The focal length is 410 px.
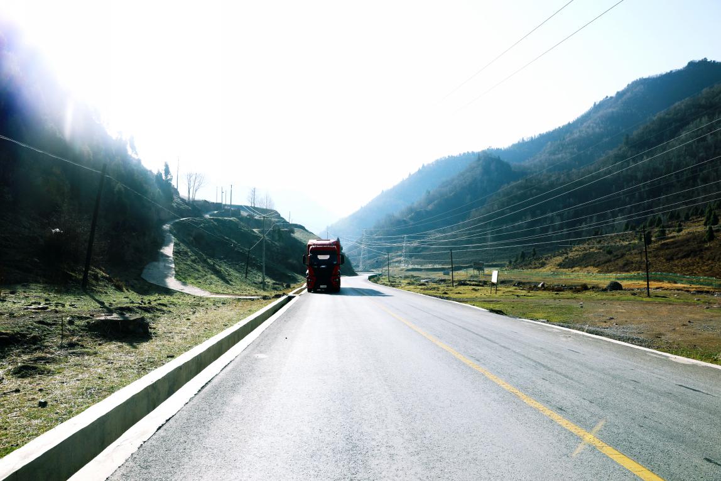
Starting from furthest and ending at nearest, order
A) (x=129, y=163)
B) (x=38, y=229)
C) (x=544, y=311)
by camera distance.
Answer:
(x=129, y=163)
(x=38, y=229)
(x=544, y=311)

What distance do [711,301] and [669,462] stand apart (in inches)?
1396

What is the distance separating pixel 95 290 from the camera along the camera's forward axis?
28.1 meters

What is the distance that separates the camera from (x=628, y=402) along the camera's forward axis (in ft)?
16.2

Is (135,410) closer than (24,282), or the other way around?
(135,410)

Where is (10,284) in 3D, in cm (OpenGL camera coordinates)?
(-1844, -232, -2138)

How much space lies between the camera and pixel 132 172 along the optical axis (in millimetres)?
70875

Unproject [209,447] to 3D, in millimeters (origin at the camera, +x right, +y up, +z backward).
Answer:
(-1323, -1810, -3555)

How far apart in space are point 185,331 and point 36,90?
54.1 metres

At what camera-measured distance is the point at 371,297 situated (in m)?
31.2

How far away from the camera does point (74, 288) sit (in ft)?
86.6

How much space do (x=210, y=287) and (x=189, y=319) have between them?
118ft

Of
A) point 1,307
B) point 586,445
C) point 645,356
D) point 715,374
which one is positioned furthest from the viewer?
point 1,307

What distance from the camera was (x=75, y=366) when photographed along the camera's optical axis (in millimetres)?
6164

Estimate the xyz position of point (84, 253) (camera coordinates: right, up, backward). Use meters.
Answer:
(-24.44, -1.11, -35.94)

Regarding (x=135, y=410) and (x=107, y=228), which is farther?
(x=107, y=228)

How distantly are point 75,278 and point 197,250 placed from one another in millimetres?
38744

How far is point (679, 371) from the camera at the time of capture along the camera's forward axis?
6.61 metres

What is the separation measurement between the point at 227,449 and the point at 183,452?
0.35 meters

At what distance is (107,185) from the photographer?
5528 cm

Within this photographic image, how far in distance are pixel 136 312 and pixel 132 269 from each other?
37.3 m

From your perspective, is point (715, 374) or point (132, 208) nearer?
point (715, 374)

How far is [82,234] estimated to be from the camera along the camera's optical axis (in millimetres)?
39156
